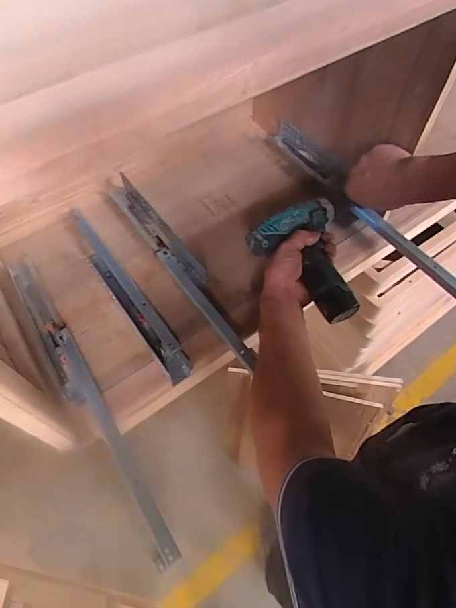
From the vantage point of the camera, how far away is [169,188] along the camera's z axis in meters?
0.697

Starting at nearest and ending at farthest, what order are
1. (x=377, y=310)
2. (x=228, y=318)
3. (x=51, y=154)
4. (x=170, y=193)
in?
(x=51, y=154), (x=228, y=318), (x=170, y=193), (x=377, y=310)

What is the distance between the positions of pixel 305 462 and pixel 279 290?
0.244m

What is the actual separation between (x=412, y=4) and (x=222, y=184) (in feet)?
1.508

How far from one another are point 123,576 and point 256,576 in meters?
0.456

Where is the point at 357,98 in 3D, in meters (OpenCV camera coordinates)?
(0.215, -0.342, 0.655)

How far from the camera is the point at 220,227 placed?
68.1 cm

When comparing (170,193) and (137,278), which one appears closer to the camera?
(137,278)

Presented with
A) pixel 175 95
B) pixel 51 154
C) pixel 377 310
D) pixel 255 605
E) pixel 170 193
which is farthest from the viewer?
pixel 255 605

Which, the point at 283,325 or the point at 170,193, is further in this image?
the point at 170,193

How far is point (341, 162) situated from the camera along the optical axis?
67.3 centimetres

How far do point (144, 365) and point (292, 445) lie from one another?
0.250 m

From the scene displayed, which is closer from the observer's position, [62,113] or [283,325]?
[62,113]

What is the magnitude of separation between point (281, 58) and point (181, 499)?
1349 mm

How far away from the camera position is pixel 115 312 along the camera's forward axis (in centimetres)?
58.3

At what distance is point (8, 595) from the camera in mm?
607

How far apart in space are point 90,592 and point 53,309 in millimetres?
918

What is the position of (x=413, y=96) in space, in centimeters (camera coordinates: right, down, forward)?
(24.9, -27.9, 52.8)

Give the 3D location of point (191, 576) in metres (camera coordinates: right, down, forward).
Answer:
(-0.117, 0.873, 1.256)

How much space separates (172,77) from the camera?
0.776 feet

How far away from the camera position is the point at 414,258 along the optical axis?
0.611m

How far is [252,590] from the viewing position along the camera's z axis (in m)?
1.244

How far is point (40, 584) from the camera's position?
1055mm
